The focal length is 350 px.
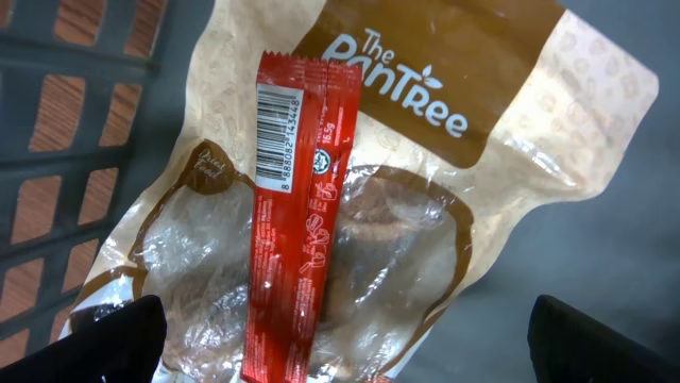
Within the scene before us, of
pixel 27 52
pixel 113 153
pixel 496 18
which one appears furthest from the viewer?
pixel 113 153

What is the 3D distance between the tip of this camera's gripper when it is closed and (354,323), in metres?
0.04

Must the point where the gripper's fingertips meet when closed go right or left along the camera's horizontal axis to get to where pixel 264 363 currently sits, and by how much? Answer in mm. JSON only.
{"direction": "left", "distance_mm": 29}

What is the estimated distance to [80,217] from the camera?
5.27 inches

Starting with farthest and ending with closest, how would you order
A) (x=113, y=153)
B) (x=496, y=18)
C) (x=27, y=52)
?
(x=113, y=153), (x=496, y=18), (x=27, y=52)

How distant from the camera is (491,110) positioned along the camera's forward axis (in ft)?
0.37

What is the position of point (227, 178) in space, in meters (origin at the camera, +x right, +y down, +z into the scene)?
(-0.045, -0.006, 0.136)

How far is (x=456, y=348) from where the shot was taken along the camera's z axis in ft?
0.52

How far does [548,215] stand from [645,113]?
0.05 metres

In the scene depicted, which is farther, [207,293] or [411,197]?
[207,293]

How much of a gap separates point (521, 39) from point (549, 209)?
0.07m

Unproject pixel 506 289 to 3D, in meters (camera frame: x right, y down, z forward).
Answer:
(0.071, 0.042, 0.147)

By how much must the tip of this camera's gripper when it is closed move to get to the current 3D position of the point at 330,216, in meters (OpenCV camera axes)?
(-0.002, -0.026, 0.017)

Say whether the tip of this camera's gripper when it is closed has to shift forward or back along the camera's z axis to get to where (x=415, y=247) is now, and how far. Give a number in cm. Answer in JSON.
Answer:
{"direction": "forward", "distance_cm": 2.9}

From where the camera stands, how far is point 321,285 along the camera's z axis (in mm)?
121

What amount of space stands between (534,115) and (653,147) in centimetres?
5.2

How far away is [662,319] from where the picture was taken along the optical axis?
0.451 feet

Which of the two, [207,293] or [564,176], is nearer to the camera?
[564,176]

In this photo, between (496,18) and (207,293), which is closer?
(496,18)

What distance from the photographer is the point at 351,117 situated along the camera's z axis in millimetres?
105

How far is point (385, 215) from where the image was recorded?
0.12 metres

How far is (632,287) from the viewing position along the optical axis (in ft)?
0.45

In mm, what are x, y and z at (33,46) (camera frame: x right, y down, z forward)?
(-82, -39, 91)

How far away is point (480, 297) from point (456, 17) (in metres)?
0.11

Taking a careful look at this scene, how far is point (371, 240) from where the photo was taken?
0.407 ft

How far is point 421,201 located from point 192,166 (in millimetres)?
90

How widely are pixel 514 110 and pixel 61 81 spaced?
14.1cm
